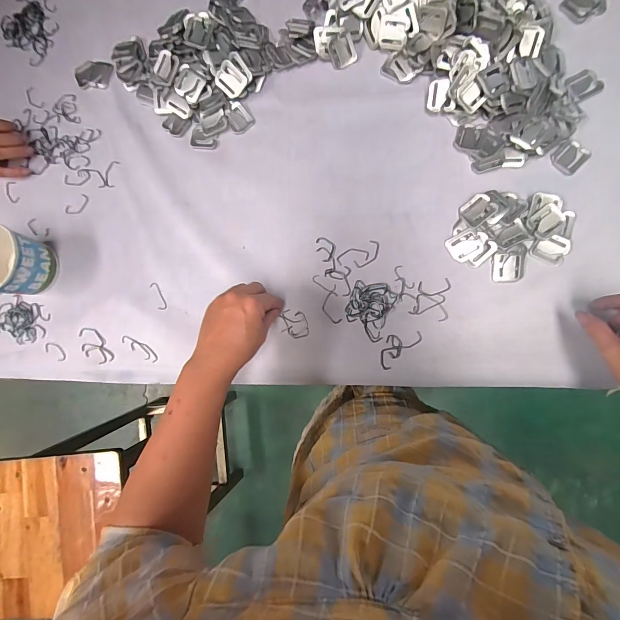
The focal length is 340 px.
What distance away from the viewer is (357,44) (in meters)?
0.47

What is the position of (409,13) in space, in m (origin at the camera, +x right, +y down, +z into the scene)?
(0.129, -0.383, 0.438)

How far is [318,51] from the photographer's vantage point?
468 millimetres

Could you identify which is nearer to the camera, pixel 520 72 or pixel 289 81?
pixel 520 72

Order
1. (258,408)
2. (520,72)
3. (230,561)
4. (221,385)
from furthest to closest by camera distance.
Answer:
(258,408) > (520,72) > (221,385) > (230,561)

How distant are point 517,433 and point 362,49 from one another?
1123 millimetres

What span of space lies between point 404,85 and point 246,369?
0.44 metres

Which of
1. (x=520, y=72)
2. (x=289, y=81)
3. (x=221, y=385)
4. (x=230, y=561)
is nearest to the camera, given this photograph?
(x=230, y=561)

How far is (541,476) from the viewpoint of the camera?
1.07 metres

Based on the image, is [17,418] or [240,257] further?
[17,418]

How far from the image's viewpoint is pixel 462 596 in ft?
0.56

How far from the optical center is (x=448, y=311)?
1.431 ft

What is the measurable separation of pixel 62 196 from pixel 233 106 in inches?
11.61

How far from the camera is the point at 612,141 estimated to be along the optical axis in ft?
1.38

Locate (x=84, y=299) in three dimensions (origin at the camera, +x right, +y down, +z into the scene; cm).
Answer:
(-33.0, -1.6, 49.6)

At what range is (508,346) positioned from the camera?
0.42 metres

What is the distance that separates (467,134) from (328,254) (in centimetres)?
23.8

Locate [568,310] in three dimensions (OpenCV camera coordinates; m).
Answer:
(0.316, 0.001, 0.415)

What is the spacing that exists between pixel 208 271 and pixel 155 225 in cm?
11.1

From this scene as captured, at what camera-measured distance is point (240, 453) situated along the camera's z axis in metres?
1.23

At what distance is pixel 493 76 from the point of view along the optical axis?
406 mm

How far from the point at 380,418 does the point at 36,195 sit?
60.8 cm

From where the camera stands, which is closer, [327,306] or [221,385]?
[221,385]
